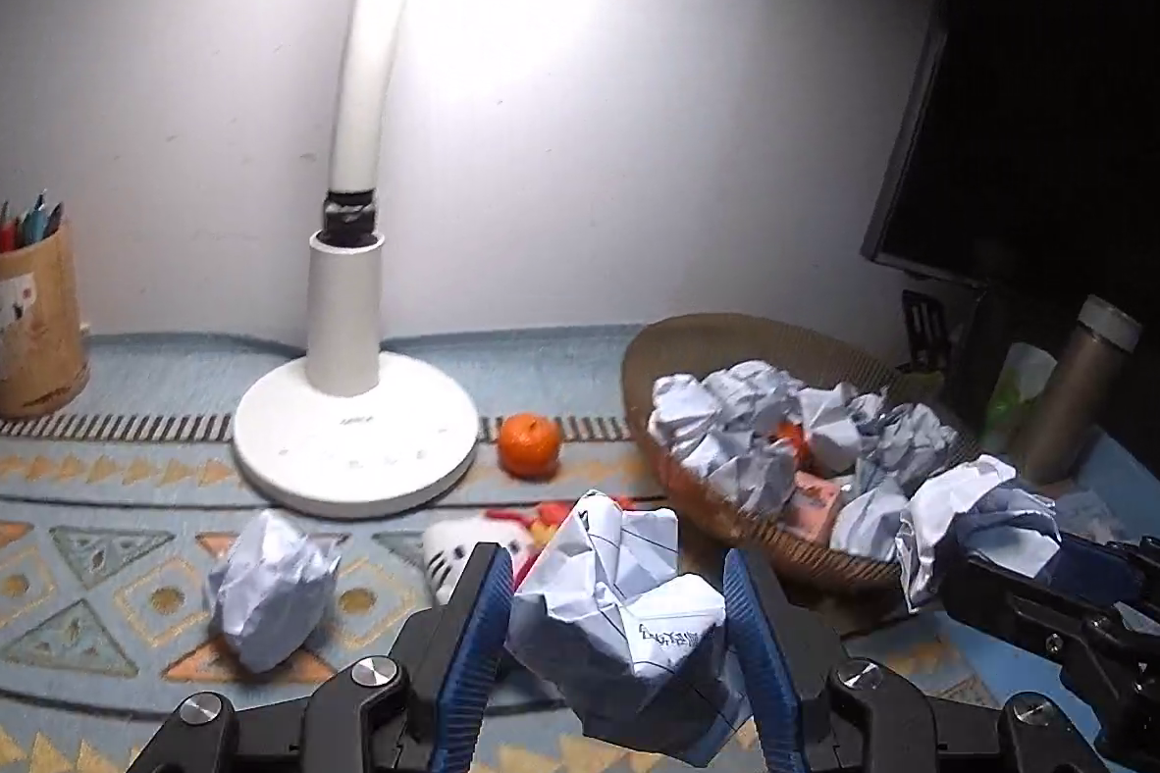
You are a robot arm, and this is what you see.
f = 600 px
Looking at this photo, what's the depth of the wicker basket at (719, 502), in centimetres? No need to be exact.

28 centimetres

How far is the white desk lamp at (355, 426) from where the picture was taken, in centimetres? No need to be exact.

34 centimetres

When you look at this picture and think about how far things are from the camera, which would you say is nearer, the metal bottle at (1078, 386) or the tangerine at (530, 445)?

the tangerine

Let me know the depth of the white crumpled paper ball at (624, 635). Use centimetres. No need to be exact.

10 centimetres

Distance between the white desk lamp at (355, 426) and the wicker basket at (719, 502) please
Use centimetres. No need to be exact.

22 centimetres

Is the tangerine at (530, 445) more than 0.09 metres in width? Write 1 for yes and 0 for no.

0

